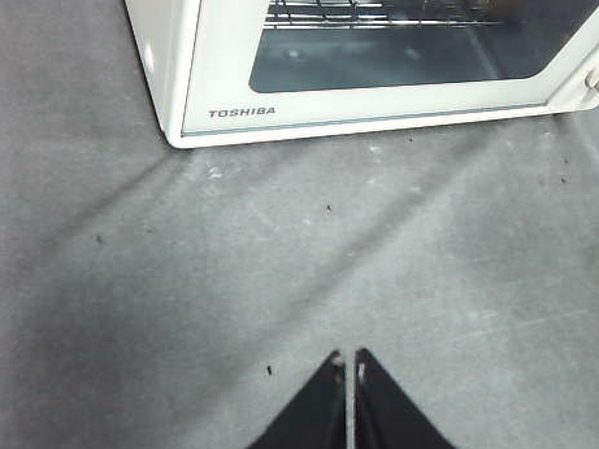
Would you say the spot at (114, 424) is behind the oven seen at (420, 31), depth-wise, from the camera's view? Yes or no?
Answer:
No
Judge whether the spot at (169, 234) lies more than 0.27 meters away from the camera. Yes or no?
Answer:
Yes
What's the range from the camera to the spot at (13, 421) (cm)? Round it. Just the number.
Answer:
29
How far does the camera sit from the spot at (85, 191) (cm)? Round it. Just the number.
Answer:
36
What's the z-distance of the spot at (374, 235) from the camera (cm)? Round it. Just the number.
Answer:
40
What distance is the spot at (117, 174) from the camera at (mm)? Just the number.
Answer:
375
